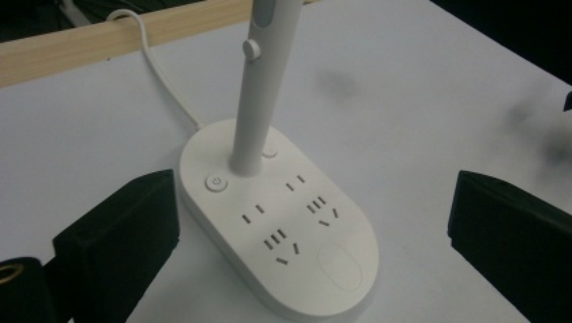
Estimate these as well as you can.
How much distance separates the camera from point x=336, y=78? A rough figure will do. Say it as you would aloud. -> thirty-seven centimetres
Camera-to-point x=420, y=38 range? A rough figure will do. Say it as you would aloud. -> forty-eight centimetres
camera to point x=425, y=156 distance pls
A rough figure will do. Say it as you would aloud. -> thirty-three centimetres
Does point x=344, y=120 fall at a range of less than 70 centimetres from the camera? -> yes
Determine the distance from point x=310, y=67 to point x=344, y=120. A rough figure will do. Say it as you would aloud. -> nine centimetres
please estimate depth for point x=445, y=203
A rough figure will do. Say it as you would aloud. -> thirty centimetres
